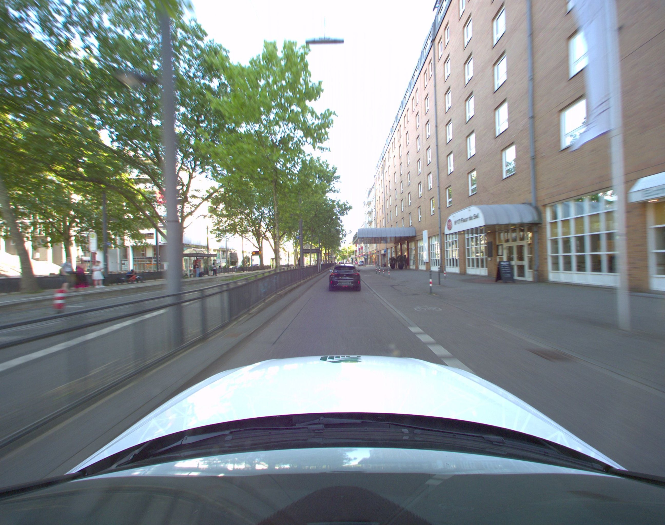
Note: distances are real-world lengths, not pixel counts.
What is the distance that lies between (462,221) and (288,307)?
37.1 feet

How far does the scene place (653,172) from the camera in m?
7.87

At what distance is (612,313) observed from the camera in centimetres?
584

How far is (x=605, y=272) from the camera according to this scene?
9.59m

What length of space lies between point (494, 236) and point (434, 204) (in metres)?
10.3

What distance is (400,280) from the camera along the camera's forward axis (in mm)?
18330

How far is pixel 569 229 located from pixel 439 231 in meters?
13.3

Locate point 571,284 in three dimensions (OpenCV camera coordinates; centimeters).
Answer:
(1016, 101, 1078)

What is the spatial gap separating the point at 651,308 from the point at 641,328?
218cm

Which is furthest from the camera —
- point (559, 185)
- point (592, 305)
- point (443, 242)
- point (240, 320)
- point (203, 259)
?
point (203, 259)

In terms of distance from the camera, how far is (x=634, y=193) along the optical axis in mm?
8024

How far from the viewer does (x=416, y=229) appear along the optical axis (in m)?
31.6

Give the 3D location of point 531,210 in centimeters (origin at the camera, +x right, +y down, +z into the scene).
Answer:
(960, -244, 1227)

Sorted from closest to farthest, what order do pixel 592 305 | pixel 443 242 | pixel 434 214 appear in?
pixel 592 305 < pixel 443 242 < pixel 434 214

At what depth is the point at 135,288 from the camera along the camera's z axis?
1465 centimetres

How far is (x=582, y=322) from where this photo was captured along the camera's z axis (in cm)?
537

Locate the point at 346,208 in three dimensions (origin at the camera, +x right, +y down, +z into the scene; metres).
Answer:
(0.85, -4.66, 22.30)

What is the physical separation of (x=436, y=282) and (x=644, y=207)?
8556mm

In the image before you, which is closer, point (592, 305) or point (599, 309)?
point (599, 309)

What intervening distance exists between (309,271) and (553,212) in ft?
48.5

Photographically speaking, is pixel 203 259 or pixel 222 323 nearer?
pixel 222 323

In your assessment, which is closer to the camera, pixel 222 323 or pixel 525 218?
pixel 222 323

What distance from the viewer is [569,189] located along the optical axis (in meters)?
10.7
